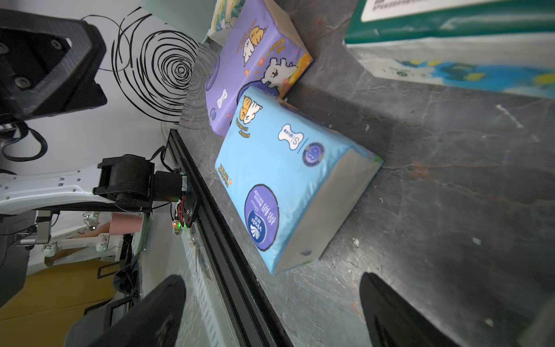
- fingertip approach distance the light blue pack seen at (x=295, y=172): 5.0 cm
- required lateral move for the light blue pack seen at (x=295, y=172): right
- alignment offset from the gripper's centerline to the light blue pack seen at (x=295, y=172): 1.5 cm to the right, then 3.2 cm up
